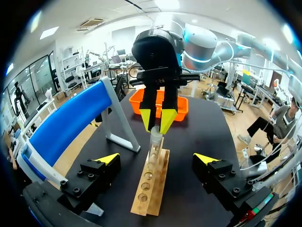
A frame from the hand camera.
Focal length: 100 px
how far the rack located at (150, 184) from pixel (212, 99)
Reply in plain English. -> The vector from the rack located at (150, 184) to pixel (212, 99) has a length of 233.3 centimeters.
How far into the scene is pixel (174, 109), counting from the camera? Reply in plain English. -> The estimated depth of pixel (174, 109) from the camera is 17.0 centimeters.
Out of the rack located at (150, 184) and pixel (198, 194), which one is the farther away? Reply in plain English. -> For the rack located at (150, 184) versus pixel (198, 194), the deeper object is pixel (198, 194).
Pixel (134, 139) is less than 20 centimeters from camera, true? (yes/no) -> No
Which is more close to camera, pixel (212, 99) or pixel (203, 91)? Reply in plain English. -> Between pixel (212, 99) and pixel (203, 91), the one more in the foreground is pixel (212, 99).
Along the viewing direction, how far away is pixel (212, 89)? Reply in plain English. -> The depth of pixel (212, 89) is 276.7 centimeters.
